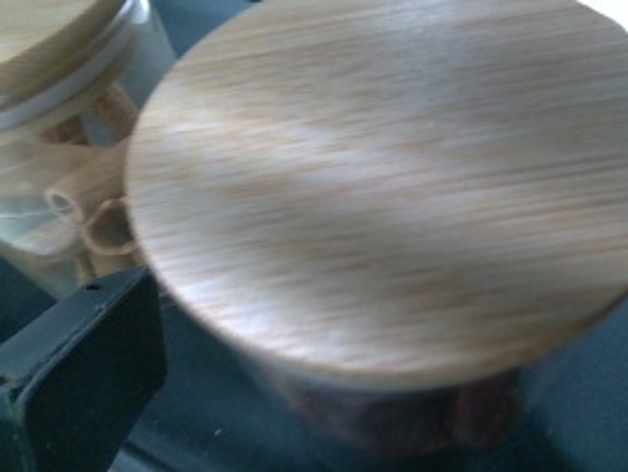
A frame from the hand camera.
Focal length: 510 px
Give a pixel on a round wooden lid, and its distance along the optical axis in millimeters. -> (414, 171), 58 millimetres
What's farther from the viewpoint: point (507, 438) or point (318, 43)? -> Point (507, 438)
What depth would a depth sensor at the camera report for point (171, 445) (millimeters)? -> Approximately 131 millimetres
Locate any pasta-looking tubes and estimate the distance from the camera (millimeters). -> (106, 181), 117 millimetres
